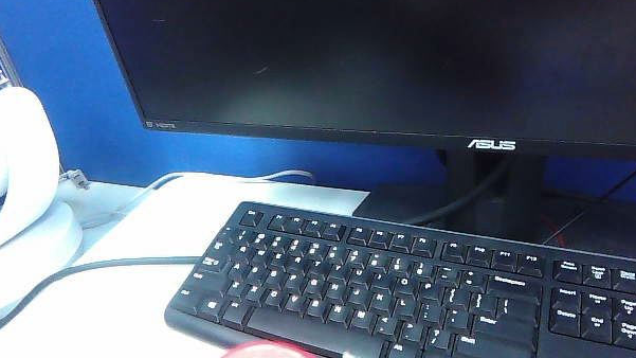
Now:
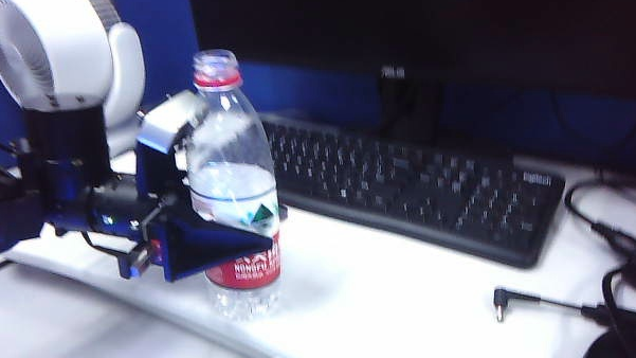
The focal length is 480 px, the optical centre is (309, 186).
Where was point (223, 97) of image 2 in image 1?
out of view
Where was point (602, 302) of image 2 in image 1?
out of view
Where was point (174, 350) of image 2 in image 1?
out of view
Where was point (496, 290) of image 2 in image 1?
out of view
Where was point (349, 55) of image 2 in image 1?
[408, 122]
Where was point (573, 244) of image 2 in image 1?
out of view
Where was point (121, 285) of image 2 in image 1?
out of view
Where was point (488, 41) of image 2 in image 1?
out of view
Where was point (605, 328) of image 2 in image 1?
out of view
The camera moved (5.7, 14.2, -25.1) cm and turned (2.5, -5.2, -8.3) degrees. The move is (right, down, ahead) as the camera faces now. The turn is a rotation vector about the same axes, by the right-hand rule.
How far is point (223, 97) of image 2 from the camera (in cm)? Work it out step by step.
In image 1: out of view, so can't triangulate
Estimated depth ~ 33.4 cm
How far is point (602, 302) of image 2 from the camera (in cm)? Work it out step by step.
In image 1: out of view, so can't triangulate
Estimated depth ~ 41.7 cm
